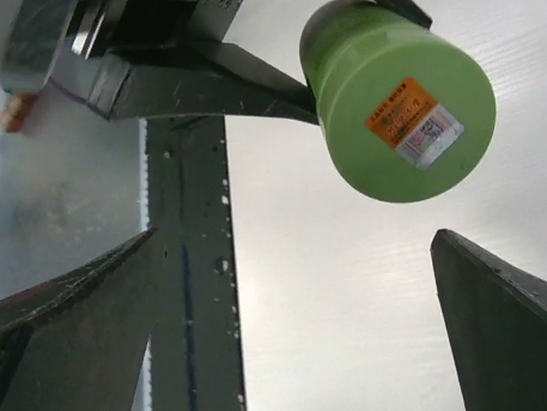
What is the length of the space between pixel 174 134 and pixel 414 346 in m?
0.341

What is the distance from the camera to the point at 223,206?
478 millimetres

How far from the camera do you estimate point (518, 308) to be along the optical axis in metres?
0.088

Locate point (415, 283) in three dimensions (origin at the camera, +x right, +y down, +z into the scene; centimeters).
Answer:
(10.8, 5.9, 35.0)

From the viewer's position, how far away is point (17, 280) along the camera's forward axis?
0.679m

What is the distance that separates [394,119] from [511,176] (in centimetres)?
23.2

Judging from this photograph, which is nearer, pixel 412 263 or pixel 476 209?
pixel 476 209

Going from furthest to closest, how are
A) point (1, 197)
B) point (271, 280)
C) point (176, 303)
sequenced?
point (1, 197) → point (176, 303) → point (271, 280)

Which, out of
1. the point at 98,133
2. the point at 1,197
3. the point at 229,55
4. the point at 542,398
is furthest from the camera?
the point at 1,197

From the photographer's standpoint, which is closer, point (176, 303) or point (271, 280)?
point (271, 280)

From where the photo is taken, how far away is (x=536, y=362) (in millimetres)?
82

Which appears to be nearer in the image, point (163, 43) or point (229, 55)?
point (163, 43)

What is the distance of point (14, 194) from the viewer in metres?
0.727

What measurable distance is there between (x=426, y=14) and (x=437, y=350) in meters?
0.241

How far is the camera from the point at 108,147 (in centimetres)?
60.6

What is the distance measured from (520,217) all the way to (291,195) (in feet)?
0.641

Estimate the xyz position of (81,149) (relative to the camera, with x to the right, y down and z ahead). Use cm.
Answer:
(-25.3, -7.6, 64.0)

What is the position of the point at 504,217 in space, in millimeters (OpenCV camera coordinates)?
(162, 9, 318)

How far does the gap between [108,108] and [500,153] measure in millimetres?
280

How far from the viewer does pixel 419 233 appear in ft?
1.160

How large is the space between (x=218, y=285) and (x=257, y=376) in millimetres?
93

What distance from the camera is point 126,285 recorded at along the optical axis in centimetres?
12.0

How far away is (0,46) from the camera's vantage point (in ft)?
0.289
